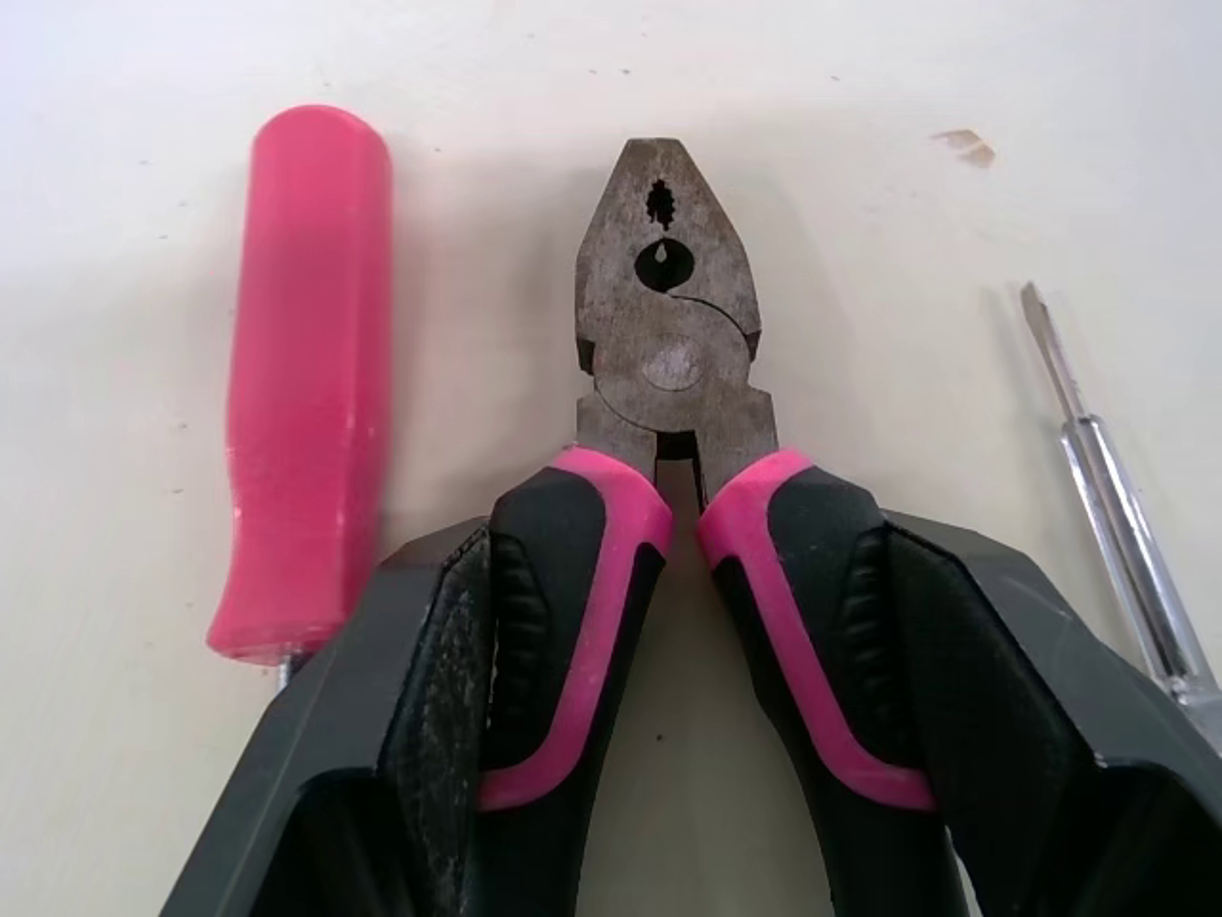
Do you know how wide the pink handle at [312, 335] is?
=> 20mm.
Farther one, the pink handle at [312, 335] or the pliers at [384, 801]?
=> The pink handle.
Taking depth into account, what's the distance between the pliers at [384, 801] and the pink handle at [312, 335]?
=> 66mm.
